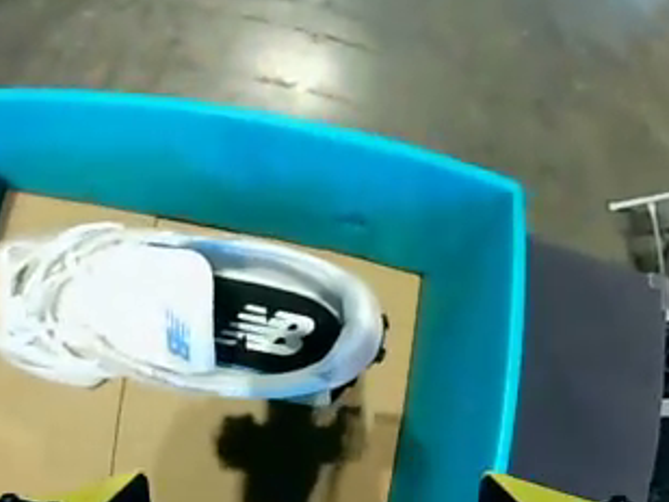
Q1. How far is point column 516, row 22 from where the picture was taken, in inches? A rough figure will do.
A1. ~66 in

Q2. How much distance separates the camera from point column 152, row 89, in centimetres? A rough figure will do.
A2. ~123 cm

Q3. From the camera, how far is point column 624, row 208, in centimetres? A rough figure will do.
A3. ~148 cm

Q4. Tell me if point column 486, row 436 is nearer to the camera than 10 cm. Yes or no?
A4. no

